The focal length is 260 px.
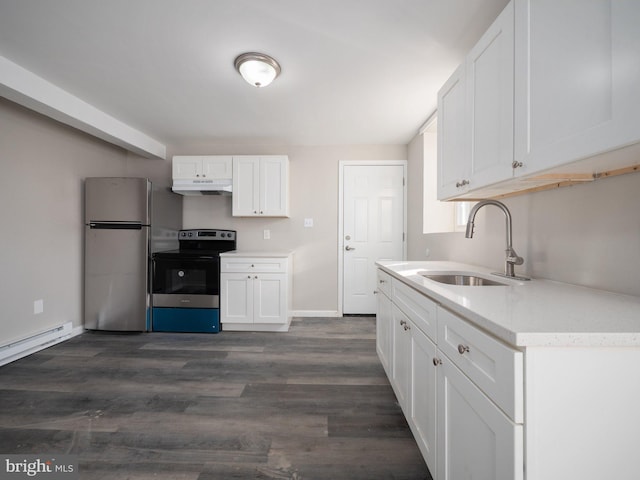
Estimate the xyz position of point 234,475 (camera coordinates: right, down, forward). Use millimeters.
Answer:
(-396, 1090, 1192)

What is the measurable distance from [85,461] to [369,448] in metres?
1.41

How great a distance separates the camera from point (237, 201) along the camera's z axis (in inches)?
127

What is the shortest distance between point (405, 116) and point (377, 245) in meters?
1.59

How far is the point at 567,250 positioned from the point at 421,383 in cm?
91

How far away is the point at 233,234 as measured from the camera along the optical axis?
3.50 metres

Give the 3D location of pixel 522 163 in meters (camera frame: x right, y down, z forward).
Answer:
(0.81, -0.31, 1.04)

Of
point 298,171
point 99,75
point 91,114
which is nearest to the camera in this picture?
point 99,75

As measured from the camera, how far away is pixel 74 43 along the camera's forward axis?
1679 millimetres

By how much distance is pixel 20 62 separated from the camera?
1856 millimetres

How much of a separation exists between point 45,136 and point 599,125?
13.1ft

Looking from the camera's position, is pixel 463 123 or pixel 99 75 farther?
pixel 99 75

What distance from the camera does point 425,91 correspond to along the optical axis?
7.29ft

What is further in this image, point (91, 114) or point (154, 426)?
point (91, 114)

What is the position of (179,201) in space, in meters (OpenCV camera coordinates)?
(-1.90, -0.52, 3.48)

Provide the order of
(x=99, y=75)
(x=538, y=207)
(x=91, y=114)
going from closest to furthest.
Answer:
(x=538, y=207)
(x=99, y=75)
(x=91, y=114)

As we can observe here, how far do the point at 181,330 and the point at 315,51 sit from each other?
299cm

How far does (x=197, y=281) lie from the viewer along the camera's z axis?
9.77 ft

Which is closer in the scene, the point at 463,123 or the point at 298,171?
the point at 463,123

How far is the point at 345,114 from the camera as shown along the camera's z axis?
2.64m

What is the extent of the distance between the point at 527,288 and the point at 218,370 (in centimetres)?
216

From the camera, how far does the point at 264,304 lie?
2932 mm

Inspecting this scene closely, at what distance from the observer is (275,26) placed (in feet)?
5.01
